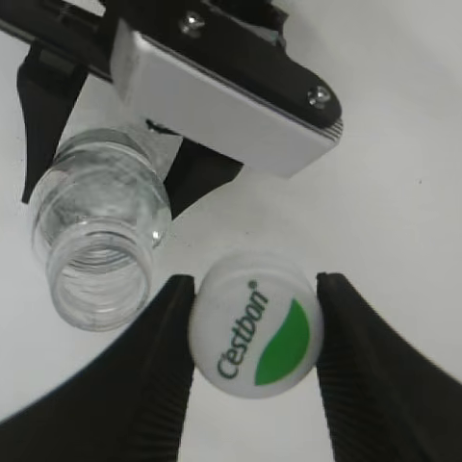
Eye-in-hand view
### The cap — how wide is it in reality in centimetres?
To grasp the cap, the gripper must open about 2.8cm.

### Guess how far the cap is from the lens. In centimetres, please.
The cap appears at a camera distance of 9.9cm.

